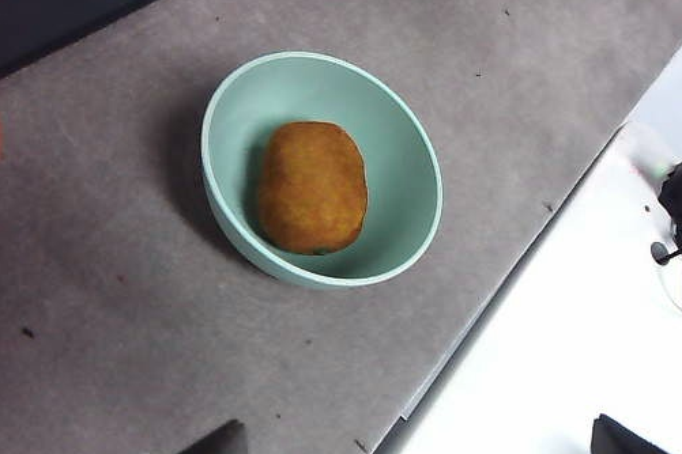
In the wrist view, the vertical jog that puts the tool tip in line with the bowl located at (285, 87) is 5.5 cm up.
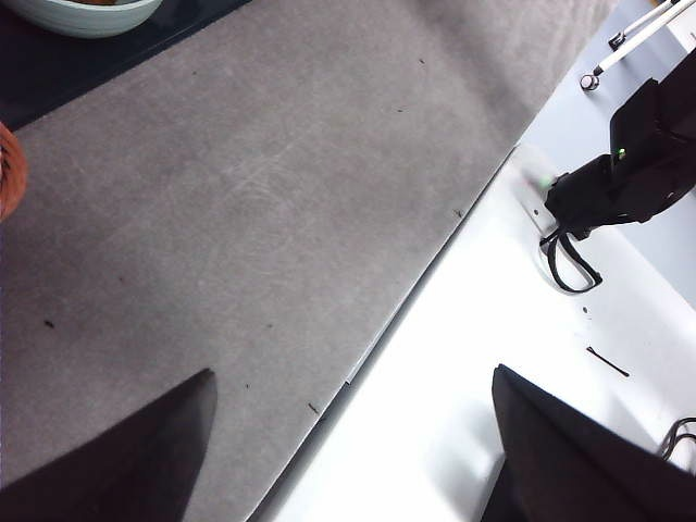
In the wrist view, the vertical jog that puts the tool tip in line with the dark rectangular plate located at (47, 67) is 7.6 cm up.
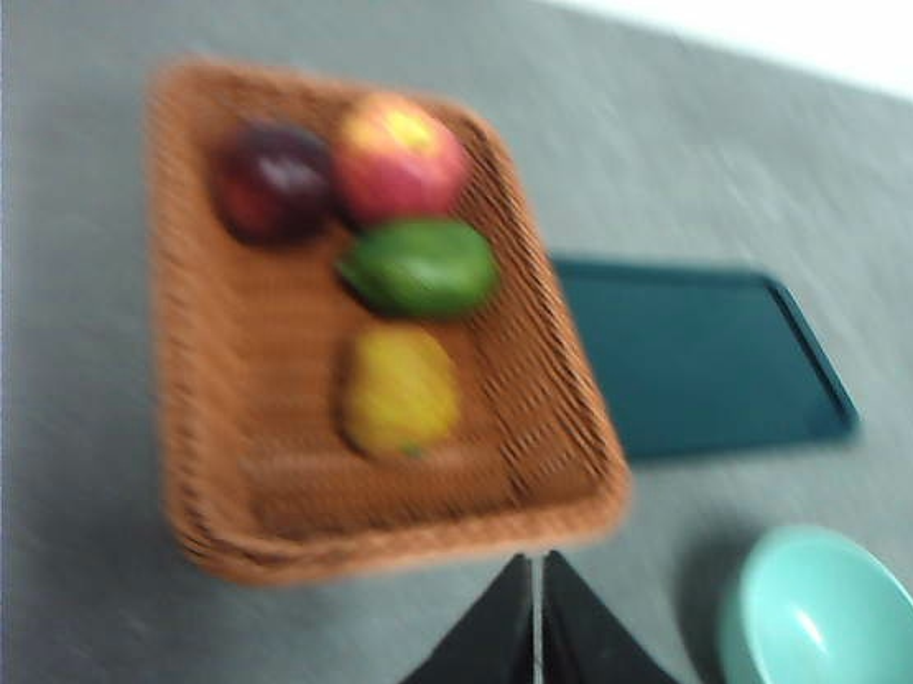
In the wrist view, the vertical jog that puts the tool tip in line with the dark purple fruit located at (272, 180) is 4.1 cm up.
